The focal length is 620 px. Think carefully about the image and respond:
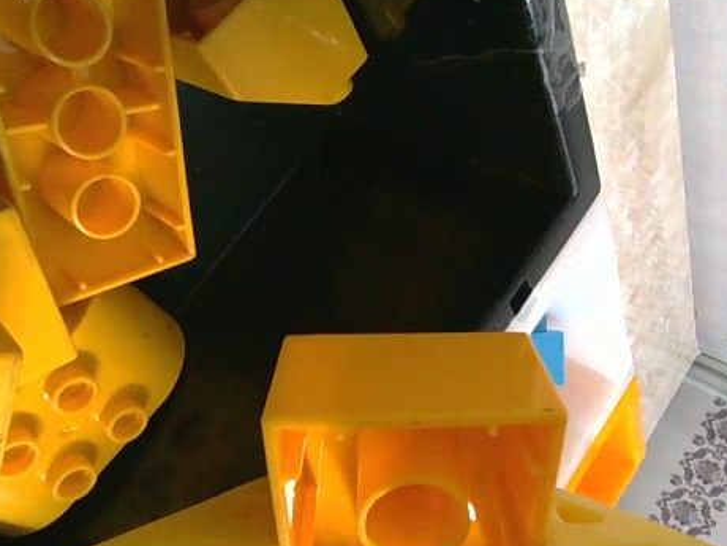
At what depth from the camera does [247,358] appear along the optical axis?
6.05 inches

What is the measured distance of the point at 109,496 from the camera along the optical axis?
0.498 ft

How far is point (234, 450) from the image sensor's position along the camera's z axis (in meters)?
0.143

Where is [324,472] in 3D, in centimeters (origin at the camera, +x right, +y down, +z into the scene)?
(-0.5, 2.6, 8.2)

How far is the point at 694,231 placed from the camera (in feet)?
1.705

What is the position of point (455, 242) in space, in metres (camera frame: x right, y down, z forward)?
(0.022, -0.007, 0.144)

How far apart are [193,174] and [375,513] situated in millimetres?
105

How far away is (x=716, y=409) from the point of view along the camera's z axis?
780 mm

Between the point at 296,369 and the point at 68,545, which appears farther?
the point at 68,545

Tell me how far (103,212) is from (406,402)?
7.3cm

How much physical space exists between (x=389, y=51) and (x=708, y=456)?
0.813 m

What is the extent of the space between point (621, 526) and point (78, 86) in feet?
0.344

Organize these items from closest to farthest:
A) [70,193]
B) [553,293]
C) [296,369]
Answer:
[296,369]
[70,193]
[553,293]

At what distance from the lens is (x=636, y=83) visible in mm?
319

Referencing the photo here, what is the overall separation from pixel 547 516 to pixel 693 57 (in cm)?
35.9

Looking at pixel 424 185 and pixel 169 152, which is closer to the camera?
pixel 169 152

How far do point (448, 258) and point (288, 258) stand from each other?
4.4 centimetres

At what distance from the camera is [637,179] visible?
37.5cm

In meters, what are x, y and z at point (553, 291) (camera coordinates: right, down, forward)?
(0.046, 0.005, 0.146)

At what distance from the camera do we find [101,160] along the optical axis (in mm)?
111

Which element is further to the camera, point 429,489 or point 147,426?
point 147,426

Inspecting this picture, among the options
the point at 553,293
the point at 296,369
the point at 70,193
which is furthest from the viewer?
the point at 553,293

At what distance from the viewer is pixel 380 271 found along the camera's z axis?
15.0cm
